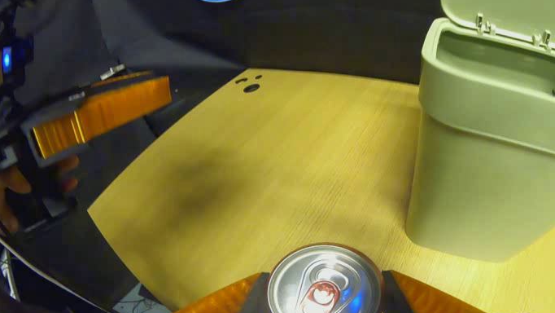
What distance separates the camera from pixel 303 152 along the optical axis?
50.3 centimetres

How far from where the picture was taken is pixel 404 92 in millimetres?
552

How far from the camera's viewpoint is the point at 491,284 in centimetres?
20.8

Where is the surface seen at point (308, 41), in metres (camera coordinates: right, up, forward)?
(0.071, 0.345, 0.627)

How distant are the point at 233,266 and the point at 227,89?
0.641m

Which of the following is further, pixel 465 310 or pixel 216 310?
pixel 216 310

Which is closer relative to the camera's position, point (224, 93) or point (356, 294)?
point (356, 294)

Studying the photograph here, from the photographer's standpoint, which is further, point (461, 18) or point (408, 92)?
point (408, 92)

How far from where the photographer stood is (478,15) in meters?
0.197

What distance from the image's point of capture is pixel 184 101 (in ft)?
3.414

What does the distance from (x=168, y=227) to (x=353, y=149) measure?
0.389m

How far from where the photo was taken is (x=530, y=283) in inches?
6.97

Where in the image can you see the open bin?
[509, 135]

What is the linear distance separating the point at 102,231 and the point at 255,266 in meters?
0.431

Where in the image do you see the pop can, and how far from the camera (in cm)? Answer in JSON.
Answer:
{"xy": [324, 293], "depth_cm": 11.6}

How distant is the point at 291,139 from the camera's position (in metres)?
0.539

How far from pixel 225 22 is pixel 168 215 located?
622 millimetres

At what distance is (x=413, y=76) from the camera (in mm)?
546

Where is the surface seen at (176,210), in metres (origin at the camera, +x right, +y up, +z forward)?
(-0.205, -0.118, 0.485)
